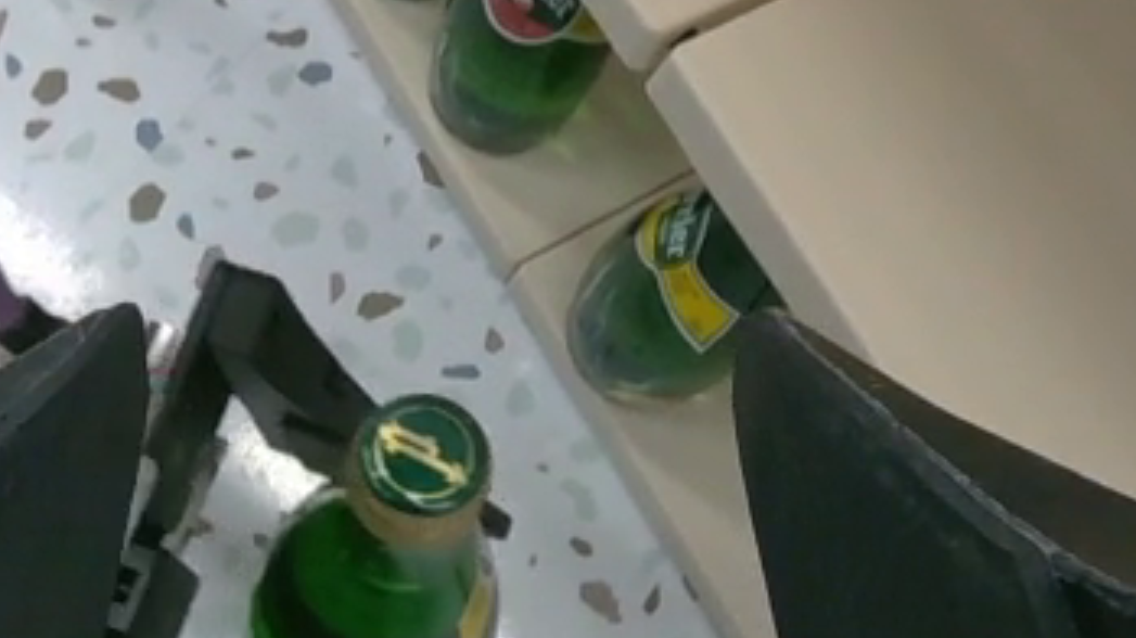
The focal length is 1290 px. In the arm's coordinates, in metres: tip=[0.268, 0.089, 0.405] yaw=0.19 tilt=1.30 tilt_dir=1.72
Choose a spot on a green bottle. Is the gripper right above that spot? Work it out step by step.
Green bottle: pixel (665, 297)
Where the gripper would land: (370, 502)
Gap right in the picture ≈ 0.109 m
Gap up in the picture ≈ 0.098 m
Picture right, in the arm's axes = (cos(yaw), sin(yaw)) = (cos(0.19), sin(0.19)) = (0.982, 0.189)
Picture up, in the arm's axes = (-sin(yaw), cos(yaw)) = (-0.189, 0.982)
Move = gap right × picture right + gap up × picture up = 0.109 × (0.982, 0.189) + 0.098 × (-0.189, 0.982) = (0.089, 0.117) m
Goal = tip + move = (0.268, 0.089) + (0.089, 0.117) = (0.357, 0.206) m
Length of the move = √(0.089² + 0.117²) = 0.147 m
Lined up (within 0.02 m)? 0.147 ≥ 0.02, so no
